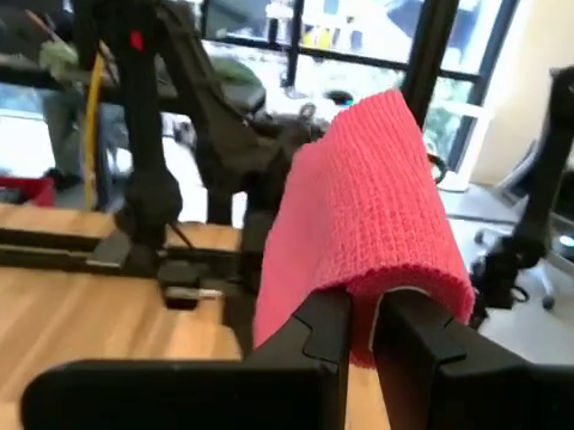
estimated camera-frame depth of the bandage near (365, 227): 9.6 centimetres.
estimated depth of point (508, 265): 62.3 centimetres.
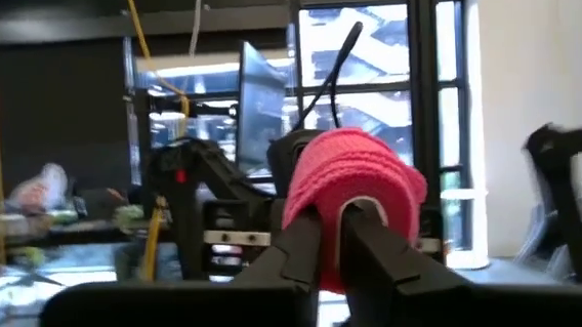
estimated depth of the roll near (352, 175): 9.5 centimetres.
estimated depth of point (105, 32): 318.4 centimetres.
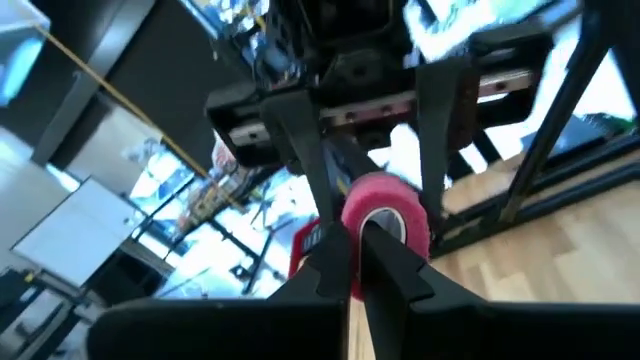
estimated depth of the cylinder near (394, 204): 11.1 centimetres.
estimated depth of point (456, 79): 16.2 centimetres.
